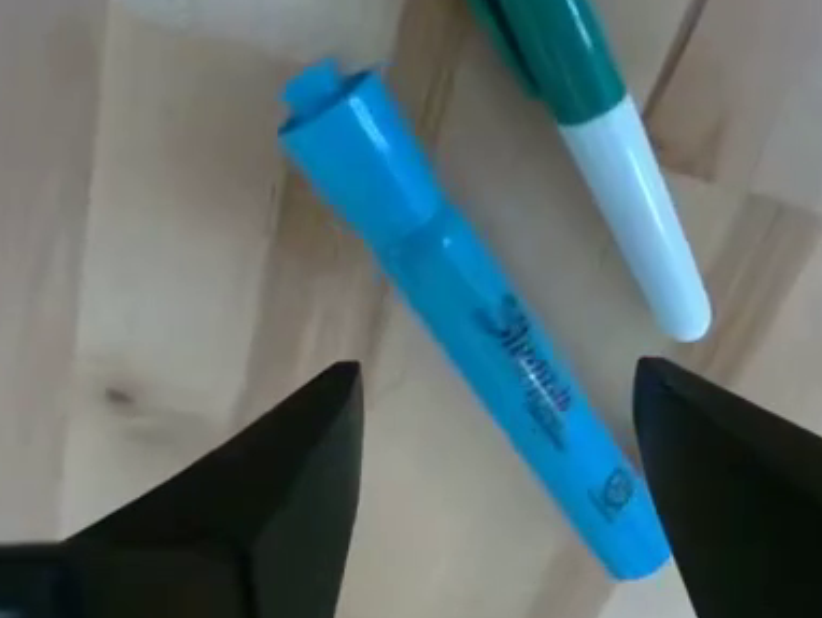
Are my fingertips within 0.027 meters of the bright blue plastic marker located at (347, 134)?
No
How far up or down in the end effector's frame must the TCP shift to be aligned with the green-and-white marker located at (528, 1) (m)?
Move 0.058 meters up.
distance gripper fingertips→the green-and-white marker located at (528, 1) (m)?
About 0.059 meters straight-line.
